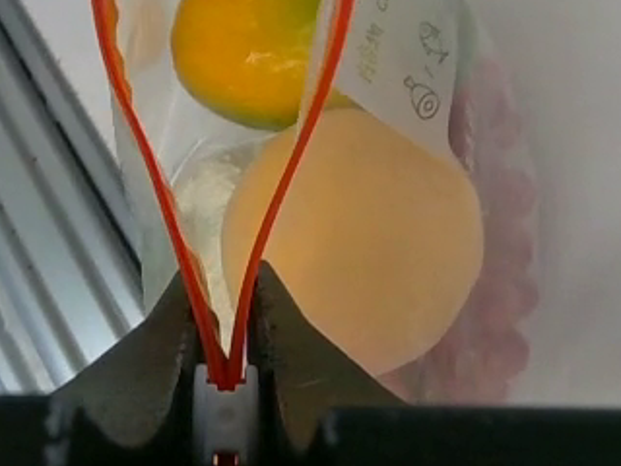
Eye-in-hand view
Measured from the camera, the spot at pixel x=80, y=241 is 40 centimeters away.
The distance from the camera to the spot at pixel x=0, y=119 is 42 centimeters.
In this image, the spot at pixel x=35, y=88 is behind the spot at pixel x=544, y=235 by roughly 6 centimeters.
